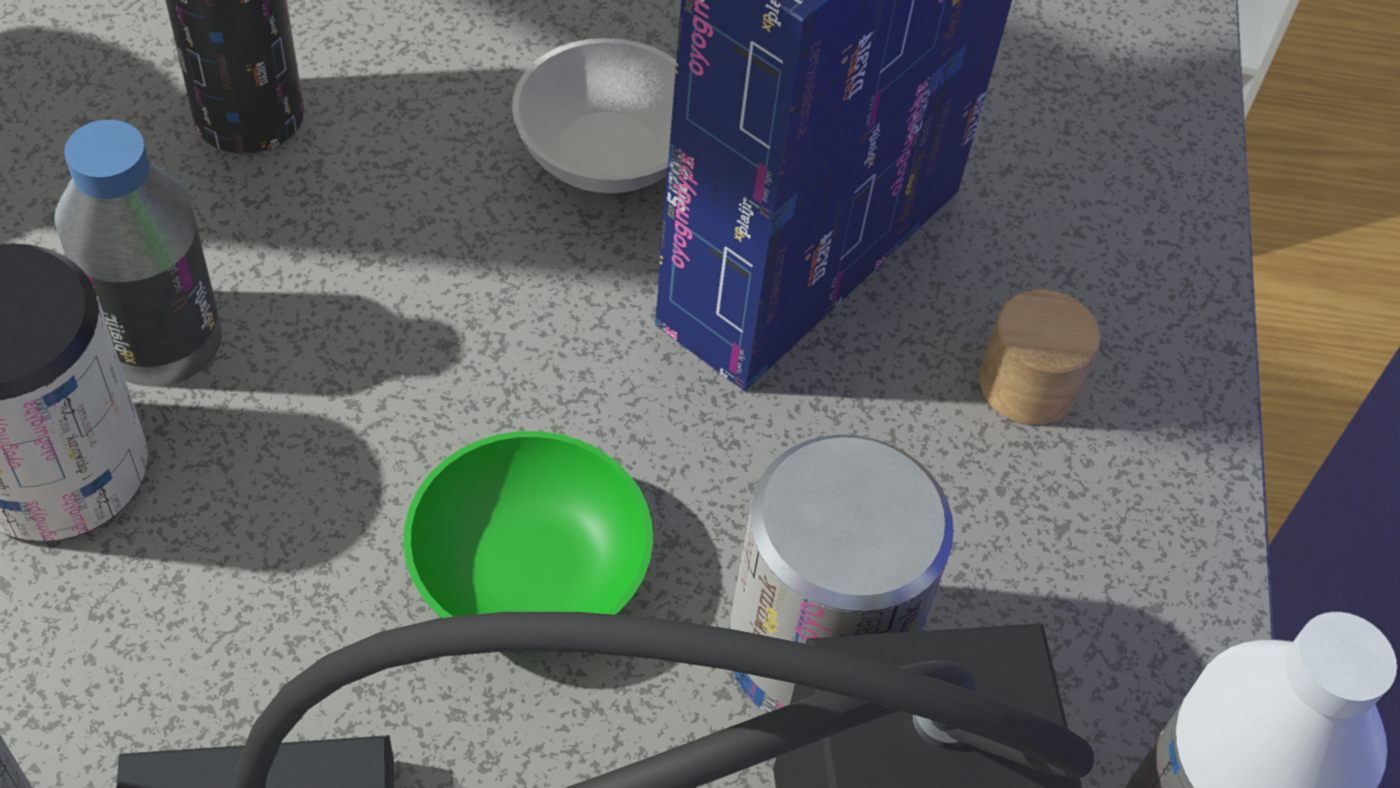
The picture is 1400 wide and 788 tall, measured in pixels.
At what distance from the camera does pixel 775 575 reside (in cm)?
63.4

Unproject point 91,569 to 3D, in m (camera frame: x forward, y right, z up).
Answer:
(0.734, -0.249, -0.072)

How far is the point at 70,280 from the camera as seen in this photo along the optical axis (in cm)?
68.0

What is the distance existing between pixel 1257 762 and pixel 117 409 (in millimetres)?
446

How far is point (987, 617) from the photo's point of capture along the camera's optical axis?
0.750 meters

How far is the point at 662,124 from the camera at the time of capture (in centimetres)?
88.6

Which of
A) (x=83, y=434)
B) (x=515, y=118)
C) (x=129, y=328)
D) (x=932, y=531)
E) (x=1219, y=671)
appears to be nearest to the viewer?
(x=1219, y=671)

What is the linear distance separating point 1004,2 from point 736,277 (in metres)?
0.169

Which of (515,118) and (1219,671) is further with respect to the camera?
(515,118)

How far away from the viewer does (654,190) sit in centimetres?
87.2

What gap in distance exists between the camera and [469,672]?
0.719 meters

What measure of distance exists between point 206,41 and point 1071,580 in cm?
44.8

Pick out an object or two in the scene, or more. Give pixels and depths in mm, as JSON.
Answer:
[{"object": "can", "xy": [839, 548], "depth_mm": 636}, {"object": "bowl", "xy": [527, 528], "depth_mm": 754}]

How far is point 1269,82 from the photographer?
216.1cm

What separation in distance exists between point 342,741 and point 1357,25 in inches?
75.51

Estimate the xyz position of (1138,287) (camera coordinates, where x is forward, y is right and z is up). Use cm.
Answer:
(85.8, 21.0, 5.1)

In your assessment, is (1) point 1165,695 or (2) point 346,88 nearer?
(1) point 1165,695

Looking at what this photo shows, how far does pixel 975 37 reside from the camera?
0.771 m
